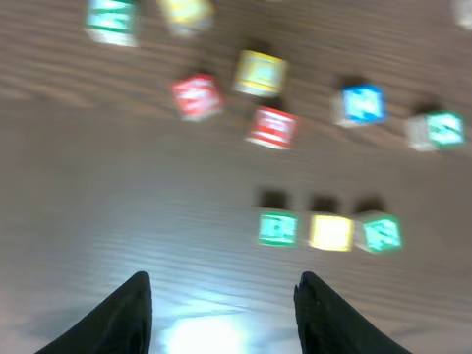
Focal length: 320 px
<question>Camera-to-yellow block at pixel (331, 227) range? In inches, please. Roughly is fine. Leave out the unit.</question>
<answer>11</answer>
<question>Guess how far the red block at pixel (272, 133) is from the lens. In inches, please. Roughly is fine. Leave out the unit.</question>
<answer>11</answer>
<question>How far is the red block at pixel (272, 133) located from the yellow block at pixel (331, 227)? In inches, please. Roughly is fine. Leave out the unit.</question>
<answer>4</answer>
